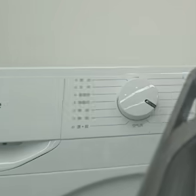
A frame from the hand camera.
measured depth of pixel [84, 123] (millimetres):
487
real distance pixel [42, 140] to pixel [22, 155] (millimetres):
28
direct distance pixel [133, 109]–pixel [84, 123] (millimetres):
66
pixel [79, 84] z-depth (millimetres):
501
